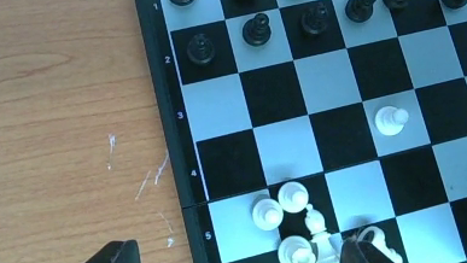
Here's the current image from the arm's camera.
Could you estimate how far the white pawn at (391, 118) is from the camera?
=> 258 millimeters or so.
how wide would u say the cream-white pawn at (268, 211) is
=> It's about 16 millimeters across.
From this vantage point, how far off is the cream-white pawn at (268, 211)?
=> Depth: 242 millimeters.
